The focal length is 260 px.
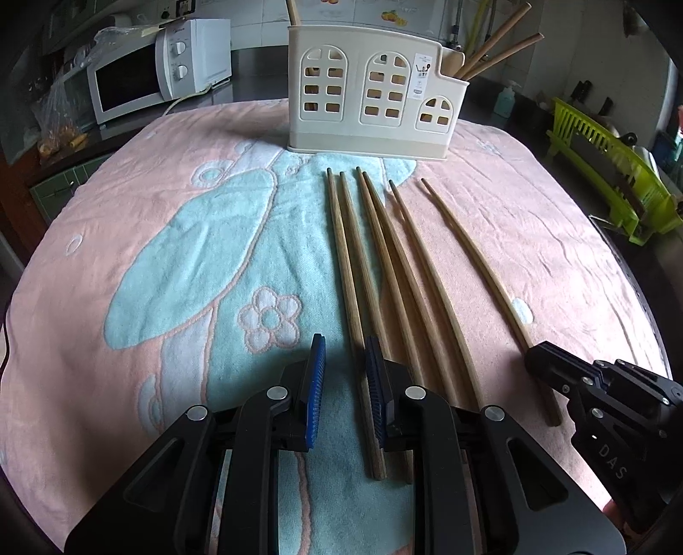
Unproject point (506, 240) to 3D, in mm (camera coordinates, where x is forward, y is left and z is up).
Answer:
(206, -147, 32)

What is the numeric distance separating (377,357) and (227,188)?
0.197m

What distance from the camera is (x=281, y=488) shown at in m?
0.088

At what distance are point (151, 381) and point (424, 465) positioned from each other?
0.455 ft

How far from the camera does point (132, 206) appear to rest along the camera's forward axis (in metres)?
0.191

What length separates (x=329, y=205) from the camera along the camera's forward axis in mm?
206

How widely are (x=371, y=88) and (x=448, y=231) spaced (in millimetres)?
159

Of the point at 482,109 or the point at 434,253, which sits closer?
the point at 434,253

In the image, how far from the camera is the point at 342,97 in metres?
0.218

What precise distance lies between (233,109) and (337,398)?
1.594 feet

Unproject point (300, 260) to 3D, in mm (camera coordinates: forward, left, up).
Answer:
(168, 28, 10)

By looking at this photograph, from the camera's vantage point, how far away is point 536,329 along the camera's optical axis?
149 millimetres

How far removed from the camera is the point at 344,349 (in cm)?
13.5

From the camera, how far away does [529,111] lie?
66.7cm

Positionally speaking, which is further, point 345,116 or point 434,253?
point 345,116

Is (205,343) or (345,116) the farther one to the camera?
(345,116)

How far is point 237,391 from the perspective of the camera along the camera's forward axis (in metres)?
0.115

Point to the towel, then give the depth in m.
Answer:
[179,265], 0.156 m
